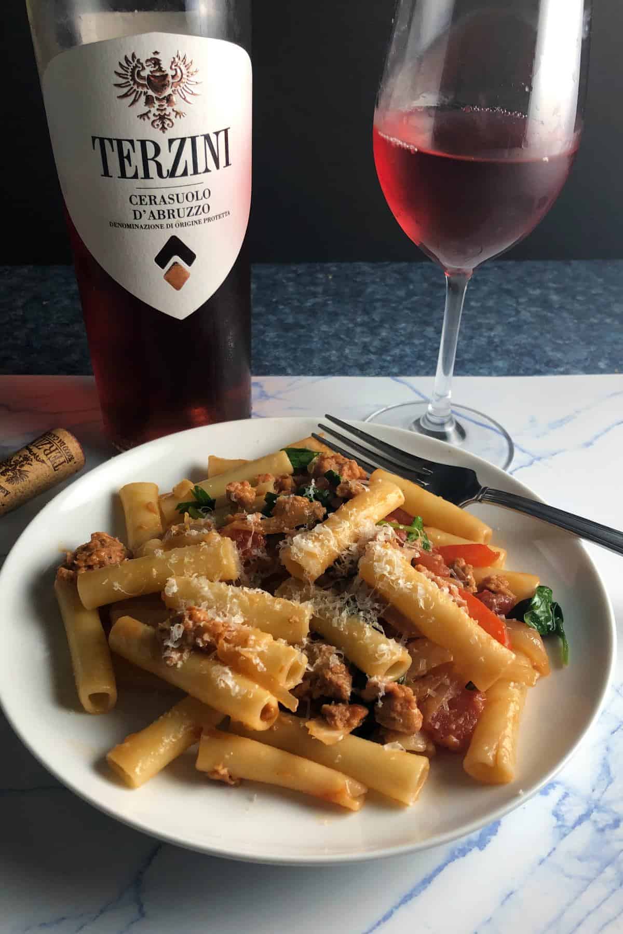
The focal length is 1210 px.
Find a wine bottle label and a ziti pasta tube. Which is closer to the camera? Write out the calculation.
Wine bottle label: pixel (154, 159), depth ≈ 48.0 cm
Ziti pasta tube: pixel (349, 758), depth ≈ 40.0 cm
Depths: 40.0 < 48.0
Closer to the camera: ziti pasta tube
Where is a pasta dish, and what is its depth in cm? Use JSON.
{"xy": [308, 629], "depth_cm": 42.8}
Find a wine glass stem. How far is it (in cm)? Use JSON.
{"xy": [446, 356], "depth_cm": 58.5}
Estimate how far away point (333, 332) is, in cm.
77.7
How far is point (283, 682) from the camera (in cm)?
40.9
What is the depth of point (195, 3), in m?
0.479
